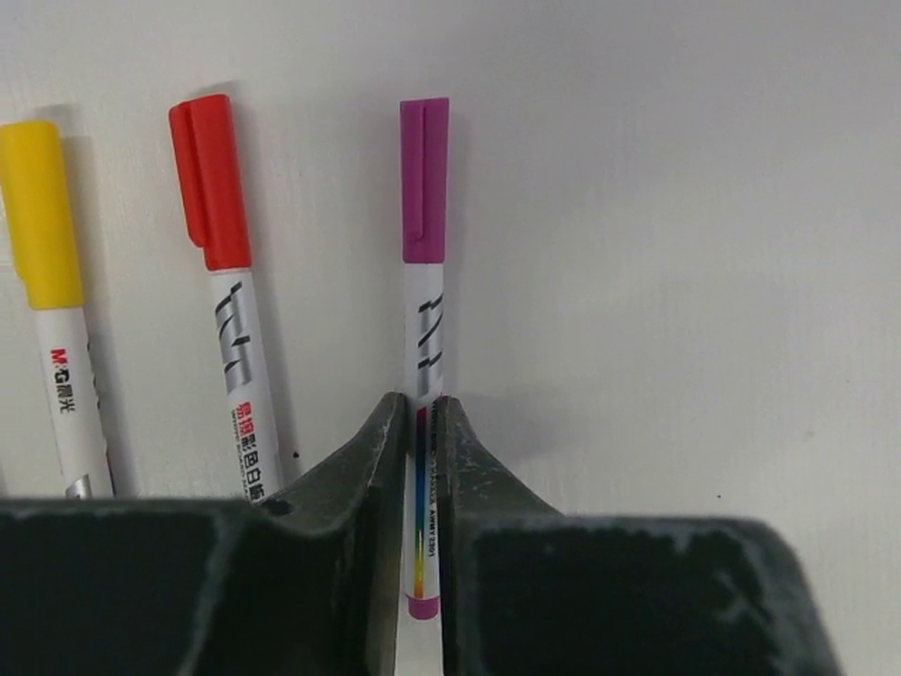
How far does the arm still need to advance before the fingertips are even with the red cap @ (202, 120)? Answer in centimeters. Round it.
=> 4 centimeters
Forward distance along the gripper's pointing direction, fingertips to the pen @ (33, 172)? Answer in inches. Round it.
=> 1 inch
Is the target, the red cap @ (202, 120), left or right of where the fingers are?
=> left
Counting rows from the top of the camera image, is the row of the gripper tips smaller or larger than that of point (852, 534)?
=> smaller
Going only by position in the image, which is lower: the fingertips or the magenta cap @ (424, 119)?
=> the fingertips
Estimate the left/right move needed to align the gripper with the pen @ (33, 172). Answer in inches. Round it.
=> left 4 inches
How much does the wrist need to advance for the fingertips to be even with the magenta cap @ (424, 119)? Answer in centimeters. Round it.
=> 4 centimeters
